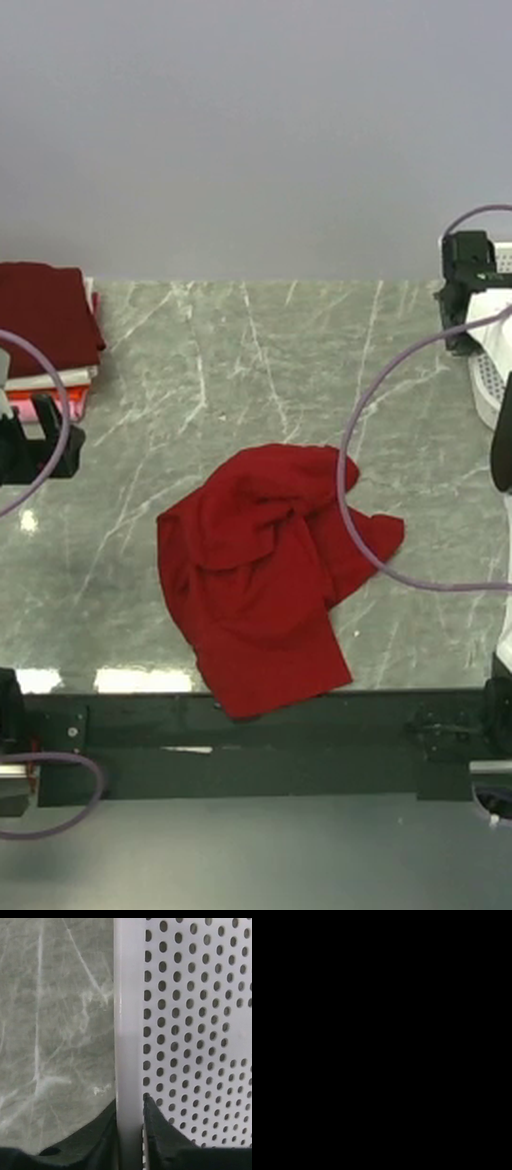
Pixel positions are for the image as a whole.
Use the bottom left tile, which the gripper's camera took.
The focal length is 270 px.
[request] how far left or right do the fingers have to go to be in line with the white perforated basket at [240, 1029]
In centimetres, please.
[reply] 8 centimetres to the right, more or less.
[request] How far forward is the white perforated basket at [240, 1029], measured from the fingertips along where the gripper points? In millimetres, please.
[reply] Approximately 77 millimetres.
